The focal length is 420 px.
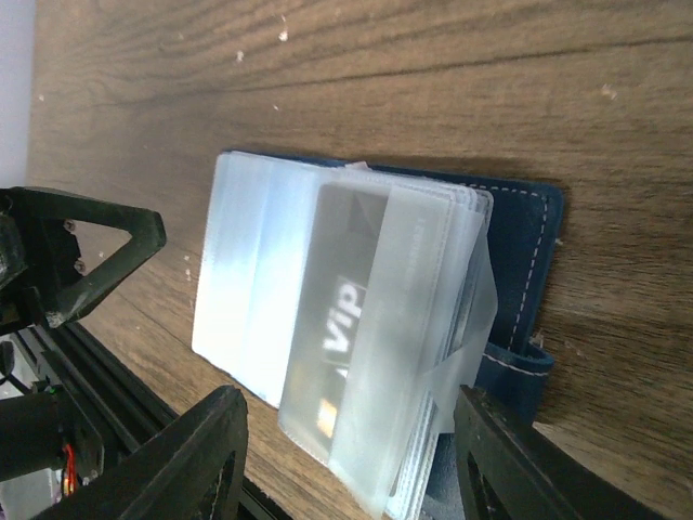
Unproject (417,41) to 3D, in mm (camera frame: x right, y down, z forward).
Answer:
(24, -70, 135)

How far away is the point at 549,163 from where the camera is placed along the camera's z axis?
10.8 cm

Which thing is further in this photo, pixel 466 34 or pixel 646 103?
pixel 466 34

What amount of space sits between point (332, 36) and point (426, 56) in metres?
0.047

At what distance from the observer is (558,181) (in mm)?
107

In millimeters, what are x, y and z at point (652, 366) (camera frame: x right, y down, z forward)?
(69, 24, 93)

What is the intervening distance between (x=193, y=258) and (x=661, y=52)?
0.212m

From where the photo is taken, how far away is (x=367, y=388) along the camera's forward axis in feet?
0.397

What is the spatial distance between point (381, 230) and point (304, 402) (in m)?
0.067

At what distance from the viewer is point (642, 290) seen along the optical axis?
95 millimetres

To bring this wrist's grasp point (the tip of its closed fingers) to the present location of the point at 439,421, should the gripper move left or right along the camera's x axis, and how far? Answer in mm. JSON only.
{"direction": "right", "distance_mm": 23}

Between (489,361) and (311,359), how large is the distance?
2.39 inches

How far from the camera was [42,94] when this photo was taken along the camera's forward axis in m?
0.462

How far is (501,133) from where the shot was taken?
117 mm

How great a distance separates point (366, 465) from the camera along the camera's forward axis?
121 millimetres

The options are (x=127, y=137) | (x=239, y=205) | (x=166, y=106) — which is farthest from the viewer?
(x=127, y=137)

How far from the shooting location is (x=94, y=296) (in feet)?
0.617

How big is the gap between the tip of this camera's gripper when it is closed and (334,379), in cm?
3.8

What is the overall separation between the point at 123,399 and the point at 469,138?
0.297 meters

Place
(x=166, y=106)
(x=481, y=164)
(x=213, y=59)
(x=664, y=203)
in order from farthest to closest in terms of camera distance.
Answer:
(x=166, y=106)
(x=213, y=59)
(x=481, y=164)
(x=664, y=203)

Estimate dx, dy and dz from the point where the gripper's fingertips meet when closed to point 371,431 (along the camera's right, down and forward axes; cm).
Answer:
(0.6, 1.4, 2.4)

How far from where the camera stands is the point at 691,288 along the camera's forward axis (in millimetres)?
89

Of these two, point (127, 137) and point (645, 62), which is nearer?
point (645, 62)

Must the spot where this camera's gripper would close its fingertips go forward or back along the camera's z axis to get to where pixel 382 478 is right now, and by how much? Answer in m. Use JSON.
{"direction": "forward", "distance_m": 0.021}

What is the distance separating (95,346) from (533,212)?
0.349m

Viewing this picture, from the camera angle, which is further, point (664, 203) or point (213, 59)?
point (213, 59)

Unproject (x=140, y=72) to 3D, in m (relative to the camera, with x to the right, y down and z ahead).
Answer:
(-0.138, -0.127, 0.283)
